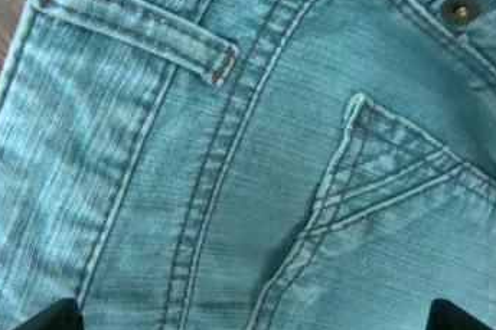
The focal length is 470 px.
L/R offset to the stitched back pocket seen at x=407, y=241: right by 0.06 m
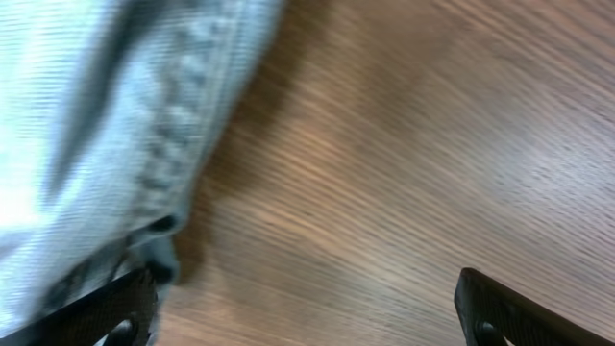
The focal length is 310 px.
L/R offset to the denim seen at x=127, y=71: left by 0.05 m
